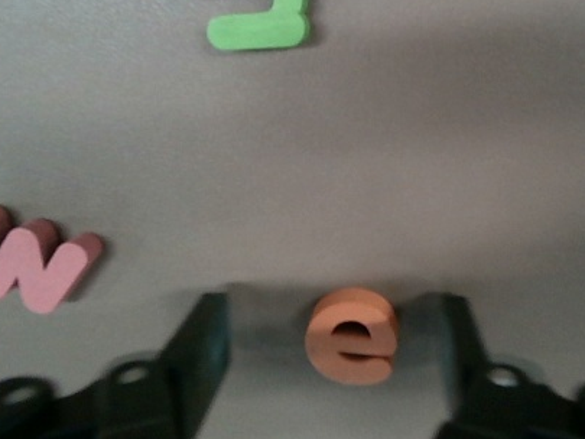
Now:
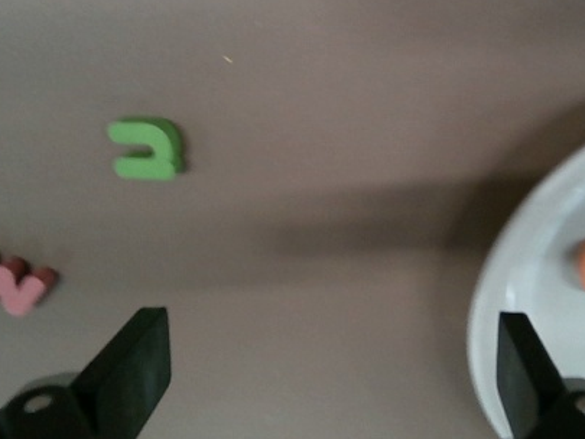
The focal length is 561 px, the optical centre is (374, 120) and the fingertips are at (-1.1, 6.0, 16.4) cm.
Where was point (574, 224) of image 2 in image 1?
out of view
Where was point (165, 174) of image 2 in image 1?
[291, 37]
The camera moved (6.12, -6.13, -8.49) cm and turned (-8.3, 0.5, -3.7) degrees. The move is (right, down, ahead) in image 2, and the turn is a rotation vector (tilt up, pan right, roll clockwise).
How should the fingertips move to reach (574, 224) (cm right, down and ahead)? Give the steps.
In image 1: out of view, so can't triangulate
Estimated depth ≈ 20.8 cm
Right of the camera = (x − centre x) × depth / focal length = (574 − 374) × 20.8 / 561 = 7.4 cm
Down from the camera = (y − centre y) × depth / focal length = (224 − 120) × 20.8 / 561 = 3.9 cm
From the fingertips = (right, down, depth) − fingertips = (7.4, 3.9, 20.8) − (-1.1, 6.0, 16.4) = (8.5, -2.1, 4.4) cm
Would the fingertips close on that exact spot? no
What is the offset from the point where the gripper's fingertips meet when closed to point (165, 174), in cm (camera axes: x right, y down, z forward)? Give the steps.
In image 1: (291, 37)
Lens distortion: small
With the camera's turn undone = (291, 37) rotated by (8.3, -0.5, 3.7) degrees = (292, -54)
Parallax in y = -54 − 174 = -228 px
Pixels from centre = -54 − 120 = -174 px
Depth = (focal length × move down − pixels from centre × move ahead) / parallax = (561 × (-6.13) − (-174) × (-8.49)) / (-228) = (-3438.93 − 1477.26) / (-228) = -4916.19 / (-228) = 21.6 cm
Right of the camera = (x − centre x) × depth / focal length = (165 − 374) × 21.6 / 561 = -8.0 cm
Down from the camera = (y − centre y) × depth / focal length = (174 − 120) × 21.6 / 561 = 2.1 cm
From the fingertips = (right, down, depth) − fingertips = (-8.0, 2.1, 21.6) − (-1.1, 6.0, 16.4) = (-6.9, -3.9, 5.2) cm
Would the fingertips close on that exact spot? no
